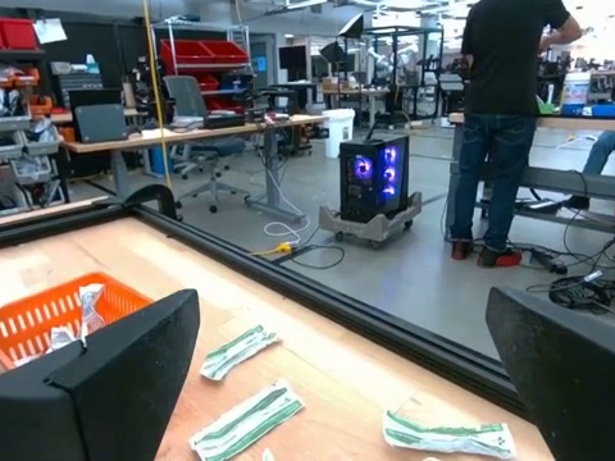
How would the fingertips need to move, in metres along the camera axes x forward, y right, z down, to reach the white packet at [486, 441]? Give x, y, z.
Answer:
(0.153, 0.108, 0.115)
